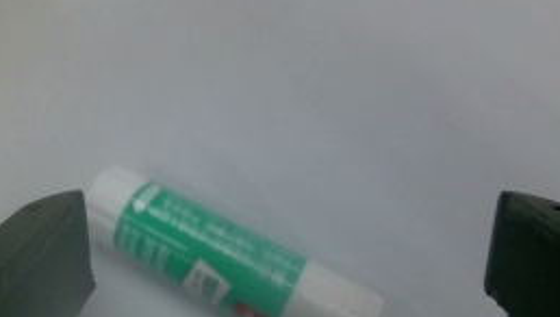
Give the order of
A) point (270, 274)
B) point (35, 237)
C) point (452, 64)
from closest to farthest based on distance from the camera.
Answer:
point (35, 237)
point (270, 274)
point (452, 64)

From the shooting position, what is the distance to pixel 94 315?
14.8 cm

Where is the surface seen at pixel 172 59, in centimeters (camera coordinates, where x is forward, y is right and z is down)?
(19.8, -4.5, -4.2)

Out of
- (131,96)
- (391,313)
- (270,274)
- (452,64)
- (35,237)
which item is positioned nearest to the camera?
(35,237)

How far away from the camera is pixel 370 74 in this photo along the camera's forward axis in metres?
0.202

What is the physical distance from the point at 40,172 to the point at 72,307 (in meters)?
0.103

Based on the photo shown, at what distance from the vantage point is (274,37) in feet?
0.681

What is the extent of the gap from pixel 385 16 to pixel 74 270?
179 mm

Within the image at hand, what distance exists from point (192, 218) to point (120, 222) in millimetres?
22

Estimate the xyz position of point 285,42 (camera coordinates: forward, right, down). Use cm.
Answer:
(20.7, 0.2, -5.0)

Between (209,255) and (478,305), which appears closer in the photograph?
(209,255)

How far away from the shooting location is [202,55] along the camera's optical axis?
0.200 meters

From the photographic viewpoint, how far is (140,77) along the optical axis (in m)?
0.193

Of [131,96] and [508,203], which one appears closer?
[508,203]

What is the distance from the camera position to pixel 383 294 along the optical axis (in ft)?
0.527

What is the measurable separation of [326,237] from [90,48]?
12.6 centimetres

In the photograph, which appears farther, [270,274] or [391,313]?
[391,313]

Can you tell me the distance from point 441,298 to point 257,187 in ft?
0.243

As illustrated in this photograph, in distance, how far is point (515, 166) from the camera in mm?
188

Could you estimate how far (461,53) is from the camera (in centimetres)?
21.2

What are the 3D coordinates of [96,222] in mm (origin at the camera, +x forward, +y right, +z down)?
(142, -57, 20)

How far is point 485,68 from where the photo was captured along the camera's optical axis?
0.684 feet

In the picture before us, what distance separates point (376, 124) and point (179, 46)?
0.291ft
